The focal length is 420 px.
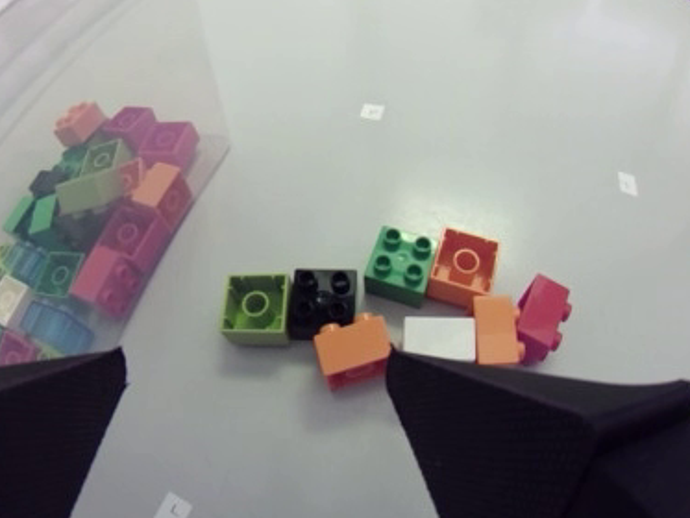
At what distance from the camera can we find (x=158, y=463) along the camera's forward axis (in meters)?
0.180

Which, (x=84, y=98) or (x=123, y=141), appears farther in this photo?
(x=123, y=141)

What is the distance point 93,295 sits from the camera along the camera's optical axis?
183 mm

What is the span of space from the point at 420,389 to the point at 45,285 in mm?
157

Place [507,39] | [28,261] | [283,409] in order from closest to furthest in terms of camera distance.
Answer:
[28,261] → [283,409] → [507,39]

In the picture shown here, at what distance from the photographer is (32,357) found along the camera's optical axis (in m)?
0.147

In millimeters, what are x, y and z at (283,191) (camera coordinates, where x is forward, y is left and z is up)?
(262, 38, 43)

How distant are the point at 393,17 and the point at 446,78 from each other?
112mm

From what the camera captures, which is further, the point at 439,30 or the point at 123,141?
the point at 439,30

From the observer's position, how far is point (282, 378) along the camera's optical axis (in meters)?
0.202

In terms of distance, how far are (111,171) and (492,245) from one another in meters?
0.191

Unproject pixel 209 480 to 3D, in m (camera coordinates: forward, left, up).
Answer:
(0.176, 0.061, -0.109)

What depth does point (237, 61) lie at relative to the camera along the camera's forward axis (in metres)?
0.343

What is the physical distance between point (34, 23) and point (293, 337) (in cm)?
17.6

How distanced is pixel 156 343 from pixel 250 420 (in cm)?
7.2

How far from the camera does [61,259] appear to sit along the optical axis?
15.5 centimetres

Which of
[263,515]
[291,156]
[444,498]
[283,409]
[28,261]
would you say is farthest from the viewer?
[291,156]

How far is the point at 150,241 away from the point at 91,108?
0.310 ft

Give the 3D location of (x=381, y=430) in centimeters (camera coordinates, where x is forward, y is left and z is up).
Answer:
(18.6, -2.0, -8.0)

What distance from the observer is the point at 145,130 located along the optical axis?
189 mm

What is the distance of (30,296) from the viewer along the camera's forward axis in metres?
0.140

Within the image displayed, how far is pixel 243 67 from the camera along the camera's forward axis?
1.104 feet

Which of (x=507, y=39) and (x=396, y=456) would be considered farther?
(x=507, y=39)
